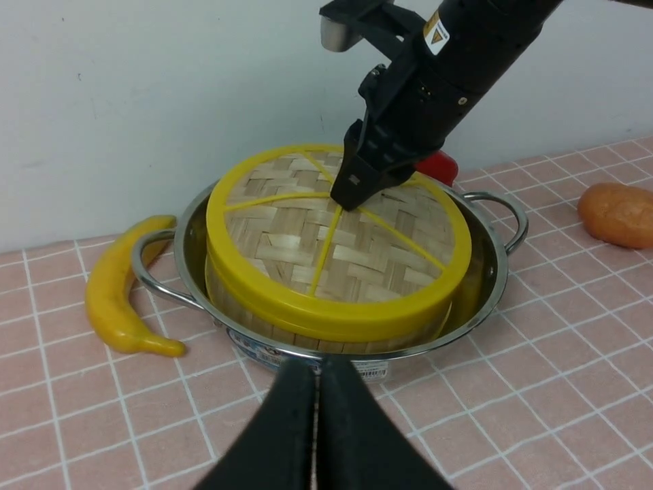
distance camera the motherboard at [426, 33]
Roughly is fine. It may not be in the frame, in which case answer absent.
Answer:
absent
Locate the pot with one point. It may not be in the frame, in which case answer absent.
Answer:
[486, 285]
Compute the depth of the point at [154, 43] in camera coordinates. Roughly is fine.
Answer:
0.52 m
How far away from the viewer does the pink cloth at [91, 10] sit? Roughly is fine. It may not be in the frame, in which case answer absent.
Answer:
absent
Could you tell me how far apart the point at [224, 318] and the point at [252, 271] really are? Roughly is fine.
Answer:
0.04 m
